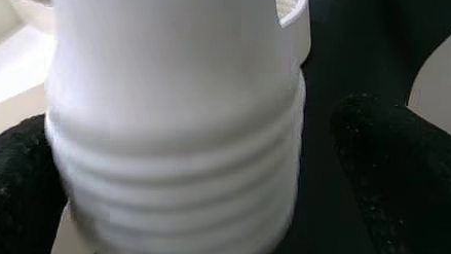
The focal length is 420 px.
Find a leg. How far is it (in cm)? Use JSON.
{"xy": [176, 171], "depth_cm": 6.6}
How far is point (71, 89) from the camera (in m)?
0.071
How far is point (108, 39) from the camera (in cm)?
6.3
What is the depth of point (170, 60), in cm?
6.2
